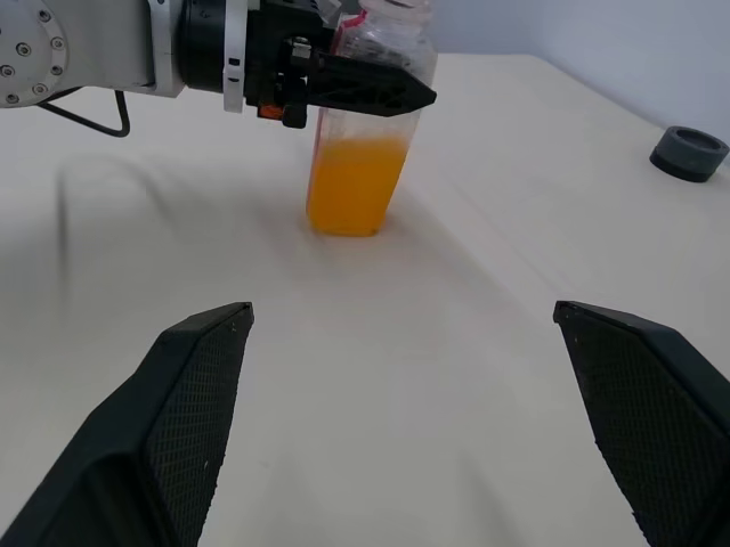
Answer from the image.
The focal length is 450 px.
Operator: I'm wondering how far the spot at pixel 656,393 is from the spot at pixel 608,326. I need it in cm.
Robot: ~1.6 centimeters
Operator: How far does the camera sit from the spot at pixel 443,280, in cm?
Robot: ~30.8 centimeters
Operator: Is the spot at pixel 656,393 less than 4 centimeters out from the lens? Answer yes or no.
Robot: no
